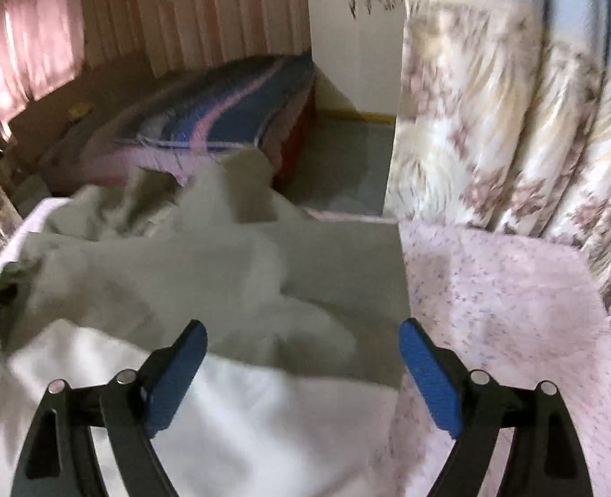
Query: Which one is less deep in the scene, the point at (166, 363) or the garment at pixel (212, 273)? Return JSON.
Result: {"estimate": "point at (166, 363)"}
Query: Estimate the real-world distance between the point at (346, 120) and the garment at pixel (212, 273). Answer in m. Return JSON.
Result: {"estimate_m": 2.339}
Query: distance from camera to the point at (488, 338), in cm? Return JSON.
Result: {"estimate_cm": 17.8}
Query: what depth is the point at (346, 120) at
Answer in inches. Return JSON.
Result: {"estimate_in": 86.1}
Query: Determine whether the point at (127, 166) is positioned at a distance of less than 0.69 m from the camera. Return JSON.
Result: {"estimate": false}
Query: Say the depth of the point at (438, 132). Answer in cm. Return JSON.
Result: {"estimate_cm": 26.2}
